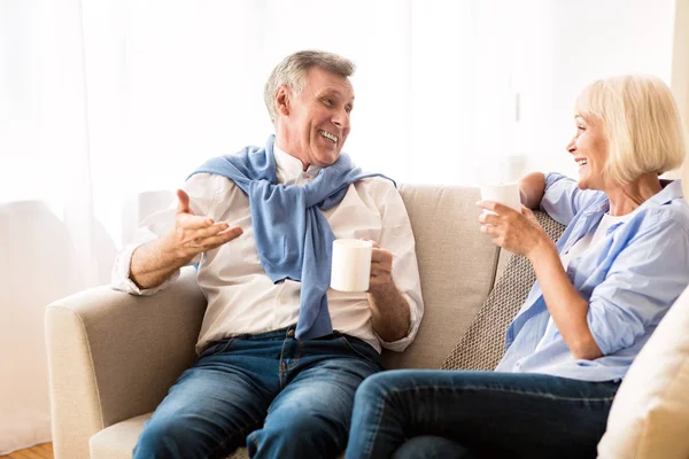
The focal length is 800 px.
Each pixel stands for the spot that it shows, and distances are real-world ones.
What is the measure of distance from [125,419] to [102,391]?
0.11m

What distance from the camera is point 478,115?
12.9 feet

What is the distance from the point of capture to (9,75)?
7.80 ft

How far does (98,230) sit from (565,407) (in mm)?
1693

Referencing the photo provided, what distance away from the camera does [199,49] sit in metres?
2.80

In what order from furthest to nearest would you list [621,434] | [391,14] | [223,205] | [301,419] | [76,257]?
[391,14] > [76,257] > [223,205] > [301,419] > [621,434]

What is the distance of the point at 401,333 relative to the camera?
2.09m

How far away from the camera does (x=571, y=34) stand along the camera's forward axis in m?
4.09

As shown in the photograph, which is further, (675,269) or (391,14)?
(391,14)

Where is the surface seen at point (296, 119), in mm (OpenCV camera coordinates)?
(-133, -307, 2244)

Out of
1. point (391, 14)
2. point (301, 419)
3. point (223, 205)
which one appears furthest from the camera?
point (391, 14)

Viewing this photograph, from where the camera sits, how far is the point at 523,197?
2141 millimetres

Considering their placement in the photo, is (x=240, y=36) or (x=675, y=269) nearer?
(x=675, y=269)

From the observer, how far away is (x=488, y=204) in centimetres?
176

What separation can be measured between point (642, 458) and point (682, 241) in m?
0.48

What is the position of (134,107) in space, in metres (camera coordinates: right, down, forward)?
(-0.69, -0.40, 2.65)

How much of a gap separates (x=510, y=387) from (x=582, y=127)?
2.12ft

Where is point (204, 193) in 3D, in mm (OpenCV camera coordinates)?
(-376, -97, 2160)

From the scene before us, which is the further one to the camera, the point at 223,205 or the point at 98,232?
the point at 98,232

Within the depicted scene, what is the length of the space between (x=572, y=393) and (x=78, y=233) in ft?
5.50

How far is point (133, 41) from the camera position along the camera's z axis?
262cm

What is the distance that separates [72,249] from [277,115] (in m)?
0.83

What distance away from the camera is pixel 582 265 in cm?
176
